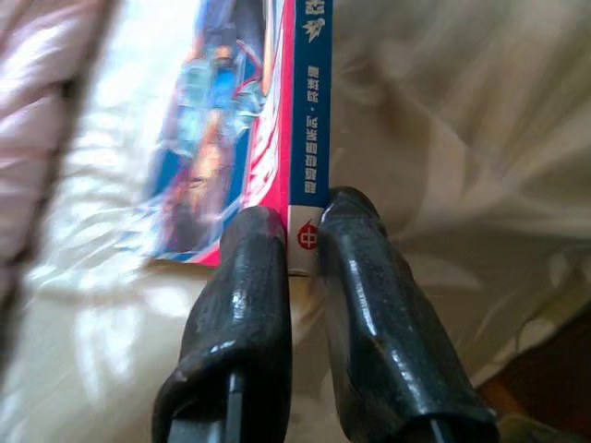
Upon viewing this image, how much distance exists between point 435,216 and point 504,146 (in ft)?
0.103

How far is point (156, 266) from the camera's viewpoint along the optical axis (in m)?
0.203

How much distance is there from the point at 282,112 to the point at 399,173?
2.05 inches

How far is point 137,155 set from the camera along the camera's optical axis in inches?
10.09

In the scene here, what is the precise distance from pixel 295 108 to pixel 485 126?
6.9 cm

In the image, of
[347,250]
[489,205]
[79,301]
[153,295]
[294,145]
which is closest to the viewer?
[347,250]

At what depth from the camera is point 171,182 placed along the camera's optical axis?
0.654 feet

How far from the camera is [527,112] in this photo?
0.382 ft

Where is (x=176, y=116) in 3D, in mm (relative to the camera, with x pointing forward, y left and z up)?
(212, 65, 57)

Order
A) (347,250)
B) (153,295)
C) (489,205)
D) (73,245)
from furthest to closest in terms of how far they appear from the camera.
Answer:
(73,245), (153,295), (489,205), (347,250)

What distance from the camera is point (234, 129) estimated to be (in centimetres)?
15.7

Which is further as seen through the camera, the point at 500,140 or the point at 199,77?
the point at 199,77

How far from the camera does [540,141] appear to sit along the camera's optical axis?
0.113 m

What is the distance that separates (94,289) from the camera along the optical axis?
0.222m

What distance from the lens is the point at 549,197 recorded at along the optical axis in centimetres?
11.1

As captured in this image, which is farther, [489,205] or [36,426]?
[36,426]

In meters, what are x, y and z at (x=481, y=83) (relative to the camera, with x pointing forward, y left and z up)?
(0.125, -0.066, 0.046)

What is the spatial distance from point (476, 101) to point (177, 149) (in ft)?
0.488

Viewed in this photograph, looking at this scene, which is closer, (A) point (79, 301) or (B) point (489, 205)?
(B) point (489, 205)

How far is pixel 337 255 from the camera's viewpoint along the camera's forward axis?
0.236ft

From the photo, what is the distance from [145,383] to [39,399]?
0.305ft

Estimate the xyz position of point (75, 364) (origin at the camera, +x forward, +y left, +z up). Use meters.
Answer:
(0.206, 0.120, -0.083)

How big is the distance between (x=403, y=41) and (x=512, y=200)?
7.7cm
